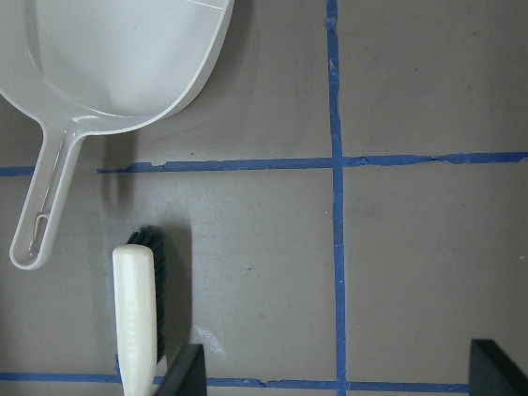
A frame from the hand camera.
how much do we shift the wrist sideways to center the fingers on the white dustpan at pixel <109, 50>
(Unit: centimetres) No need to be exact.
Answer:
20 centimetres to the left
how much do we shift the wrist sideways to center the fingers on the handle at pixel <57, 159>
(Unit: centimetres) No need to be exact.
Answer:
23 centimetres to the left
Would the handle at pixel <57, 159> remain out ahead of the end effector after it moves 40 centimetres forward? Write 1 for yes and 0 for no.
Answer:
0
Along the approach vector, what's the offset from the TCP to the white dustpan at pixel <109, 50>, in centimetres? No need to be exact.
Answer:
29 centimetres
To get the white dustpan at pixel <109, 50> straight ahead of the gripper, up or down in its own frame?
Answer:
up
